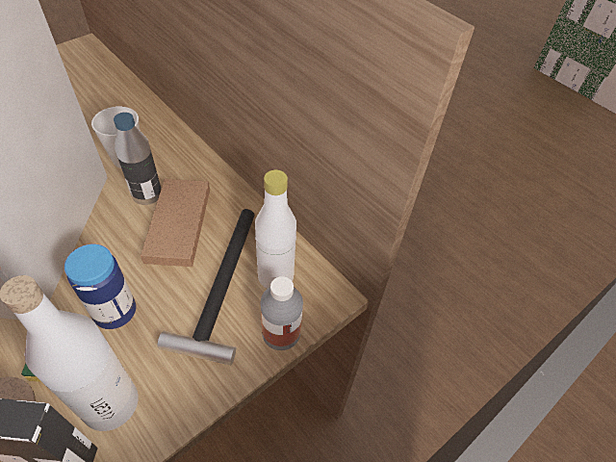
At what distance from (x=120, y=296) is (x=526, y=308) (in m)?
1.249

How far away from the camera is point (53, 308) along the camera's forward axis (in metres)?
0.468

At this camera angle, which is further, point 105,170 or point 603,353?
point 603,353

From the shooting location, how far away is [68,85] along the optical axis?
0.753 m

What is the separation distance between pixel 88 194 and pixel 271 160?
0.334m

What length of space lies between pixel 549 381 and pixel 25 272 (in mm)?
670

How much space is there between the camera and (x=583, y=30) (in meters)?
2.053

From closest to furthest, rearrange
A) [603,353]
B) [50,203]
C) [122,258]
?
[50,203] < [122,258] < [603,353]

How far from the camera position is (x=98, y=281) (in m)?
0.637

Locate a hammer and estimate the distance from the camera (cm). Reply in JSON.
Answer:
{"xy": [213, 306], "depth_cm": 74.0}

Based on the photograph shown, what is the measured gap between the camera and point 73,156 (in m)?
0.789

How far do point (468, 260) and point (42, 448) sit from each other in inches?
53.88

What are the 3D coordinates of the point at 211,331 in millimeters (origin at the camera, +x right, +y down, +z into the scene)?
(-144, 150, 725)

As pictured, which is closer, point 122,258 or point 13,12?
point 13,12

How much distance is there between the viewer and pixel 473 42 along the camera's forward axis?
242.0 cm

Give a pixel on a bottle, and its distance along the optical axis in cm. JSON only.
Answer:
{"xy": [136, 161], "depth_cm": 80.3}

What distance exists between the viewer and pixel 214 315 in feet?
2.410

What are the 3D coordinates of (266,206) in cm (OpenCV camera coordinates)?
(-5.7, -3.3, 65.8)

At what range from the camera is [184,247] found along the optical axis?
80.4 cm
